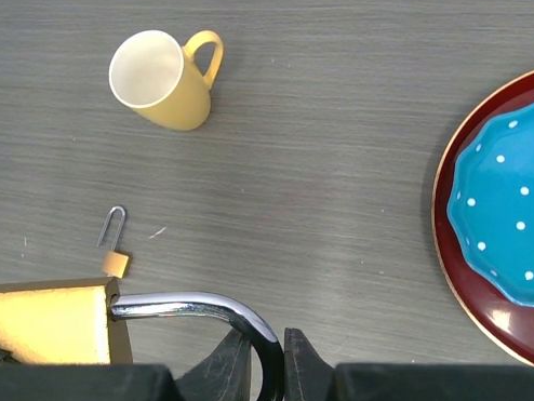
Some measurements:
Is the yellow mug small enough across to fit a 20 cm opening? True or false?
True

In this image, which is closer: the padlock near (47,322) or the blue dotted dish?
padlock

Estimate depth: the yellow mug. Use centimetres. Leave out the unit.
43.2

